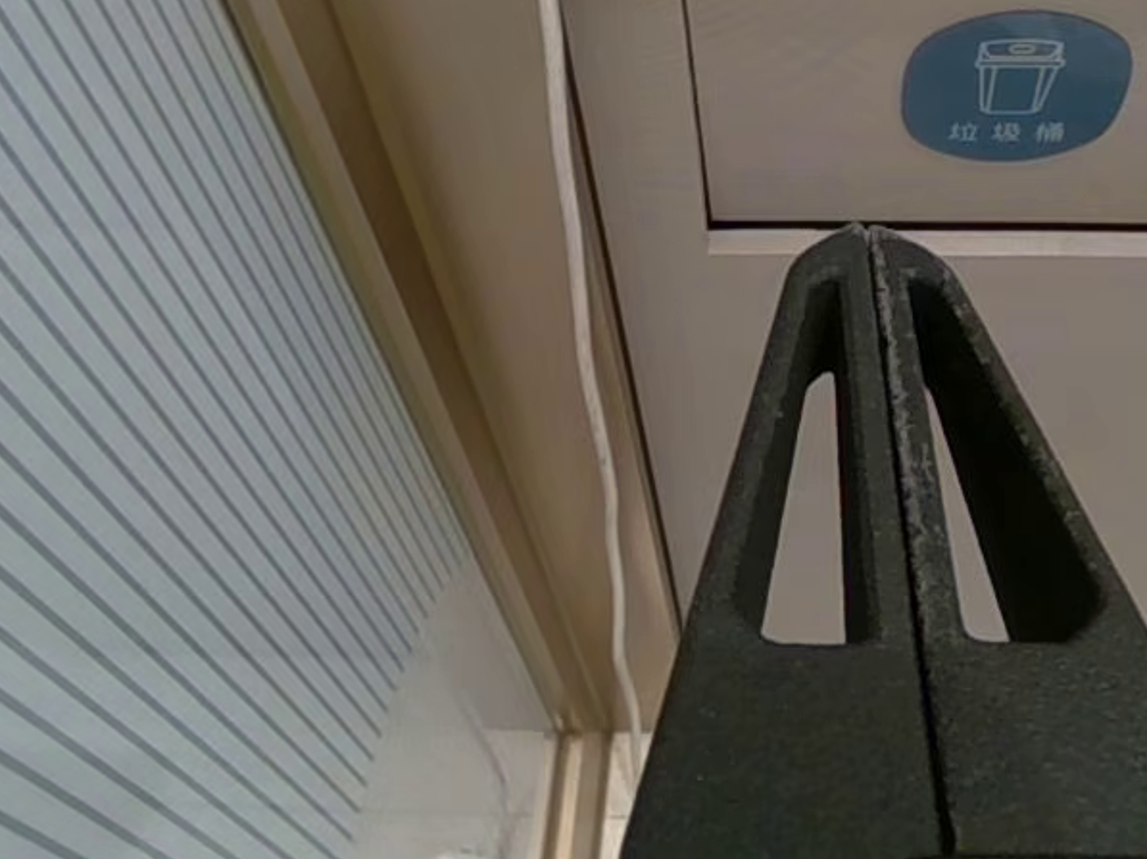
Operator: Can you tell me if the blue sticker is too wide for a gripper that opens to 7.2 inches? True or false?
Robot: False.
Operator: which way must the blue sticker travel sideways to end up centred in the photo?
Robot: left
